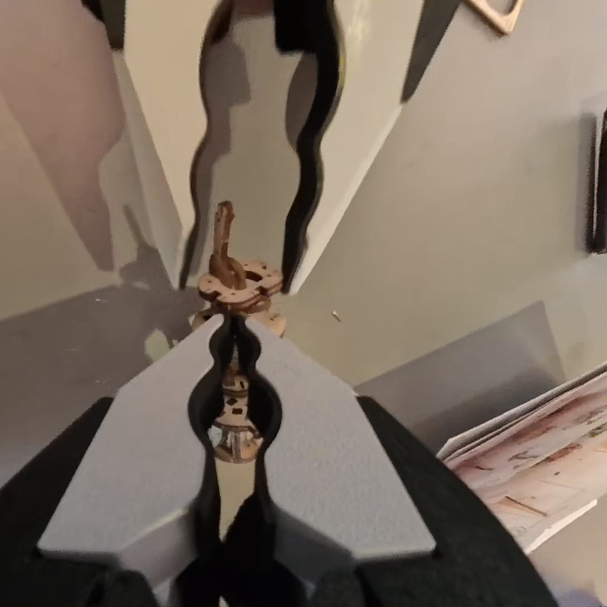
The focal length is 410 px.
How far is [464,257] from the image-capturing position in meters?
0.28

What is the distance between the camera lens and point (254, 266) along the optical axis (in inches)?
6.02

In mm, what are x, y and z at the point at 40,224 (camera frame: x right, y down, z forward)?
(-113, -33, 165)

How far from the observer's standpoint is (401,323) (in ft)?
0.83

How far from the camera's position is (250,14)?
0.21 meters

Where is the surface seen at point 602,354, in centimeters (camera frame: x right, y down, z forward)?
(21.3, 4.2, 33.8)

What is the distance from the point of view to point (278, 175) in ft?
0.72

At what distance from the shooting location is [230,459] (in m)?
0.14

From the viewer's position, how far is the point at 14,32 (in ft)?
0.54

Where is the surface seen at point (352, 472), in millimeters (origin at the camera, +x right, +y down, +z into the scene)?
(9, 32, 75)

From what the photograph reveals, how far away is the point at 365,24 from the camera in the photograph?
0.12 m

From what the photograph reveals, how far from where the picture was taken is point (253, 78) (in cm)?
21.4
